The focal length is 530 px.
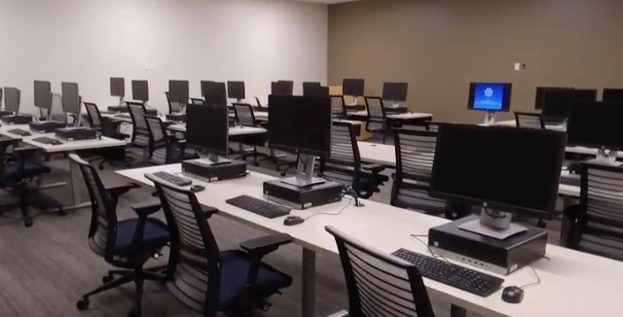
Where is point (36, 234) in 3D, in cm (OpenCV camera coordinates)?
(-239, 66, 460)

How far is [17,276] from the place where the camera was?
366cm

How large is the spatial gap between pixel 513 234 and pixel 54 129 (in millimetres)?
5459

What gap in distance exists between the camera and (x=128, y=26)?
9.49 metres

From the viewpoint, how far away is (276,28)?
1182 centimetres

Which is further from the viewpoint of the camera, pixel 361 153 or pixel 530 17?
pixel 530 17

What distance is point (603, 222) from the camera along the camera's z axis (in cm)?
300

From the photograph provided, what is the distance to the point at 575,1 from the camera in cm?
891

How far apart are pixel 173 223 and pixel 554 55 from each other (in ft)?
28.1

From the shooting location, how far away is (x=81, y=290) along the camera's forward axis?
135 inches

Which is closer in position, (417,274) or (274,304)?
(417,274)

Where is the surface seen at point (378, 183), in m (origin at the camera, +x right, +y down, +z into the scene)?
(0.55, 0.21, 4.41)

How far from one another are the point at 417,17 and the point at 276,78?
10.9 ft

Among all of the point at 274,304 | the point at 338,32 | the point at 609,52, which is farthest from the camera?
the point at 338,32

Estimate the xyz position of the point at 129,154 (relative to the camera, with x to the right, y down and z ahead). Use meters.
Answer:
(-2.82, -0.07, 8.26)

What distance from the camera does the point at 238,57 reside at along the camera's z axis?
36.9ft

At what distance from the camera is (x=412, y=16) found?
11.3 m

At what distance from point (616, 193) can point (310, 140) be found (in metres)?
1.70

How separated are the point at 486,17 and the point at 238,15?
493 centimetres

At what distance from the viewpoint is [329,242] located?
90.0 inches

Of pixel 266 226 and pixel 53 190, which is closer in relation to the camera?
pixel 266 226

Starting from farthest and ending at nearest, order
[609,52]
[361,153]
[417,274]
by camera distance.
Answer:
[609,52]
[361,153]
[417,274]

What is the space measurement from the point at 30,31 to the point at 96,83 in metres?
1.29
